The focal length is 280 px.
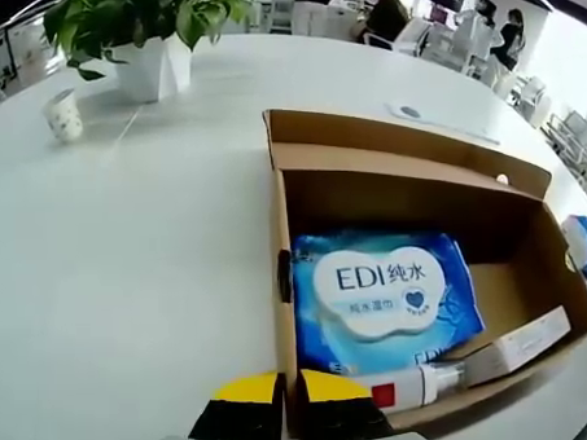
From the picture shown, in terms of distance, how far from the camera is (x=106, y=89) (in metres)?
0.488

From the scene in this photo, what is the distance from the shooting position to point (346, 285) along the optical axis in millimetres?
191

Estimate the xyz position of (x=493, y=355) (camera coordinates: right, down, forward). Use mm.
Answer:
(140, 88, 135)

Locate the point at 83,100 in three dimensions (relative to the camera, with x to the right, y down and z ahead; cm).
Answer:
(-49.1, -30.5, 46.2)

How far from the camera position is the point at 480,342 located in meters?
0.191

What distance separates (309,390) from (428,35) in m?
3.332

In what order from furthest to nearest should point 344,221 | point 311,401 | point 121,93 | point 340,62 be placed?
point 340,62, point 121,93, point 344,221, point 311,401

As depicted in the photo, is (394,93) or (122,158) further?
(394,93)

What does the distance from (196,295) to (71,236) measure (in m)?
0.175

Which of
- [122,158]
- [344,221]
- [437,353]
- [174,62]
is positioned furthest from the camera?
[174,62]

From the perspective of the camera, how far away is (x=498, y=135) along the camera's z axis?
1.674 ft

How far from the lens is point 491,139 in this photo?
1.581 feet

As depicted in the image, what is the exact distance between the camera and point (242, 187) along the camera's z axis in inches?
11.40

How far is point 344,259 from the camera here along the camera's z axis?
0.672 ft

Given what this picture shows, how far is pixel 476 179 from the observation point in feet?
0.799

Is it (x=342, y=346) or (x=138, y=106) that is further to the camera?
(x=138, y=106)

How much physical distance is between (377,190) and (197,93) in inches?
15.75

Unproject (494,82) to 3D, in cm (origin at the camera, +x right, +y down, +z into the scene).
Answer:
(262.9, -193.4, 255.8)

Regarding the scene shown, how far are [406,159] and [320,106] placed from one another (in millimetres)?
196

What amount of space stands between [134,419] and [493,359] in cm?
26.4

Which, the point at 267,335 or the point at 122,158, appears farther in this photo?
the point at 122,158

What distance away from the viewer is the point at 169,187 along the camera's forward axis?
283 millimetres

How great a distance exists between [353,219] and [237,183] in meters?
0.140
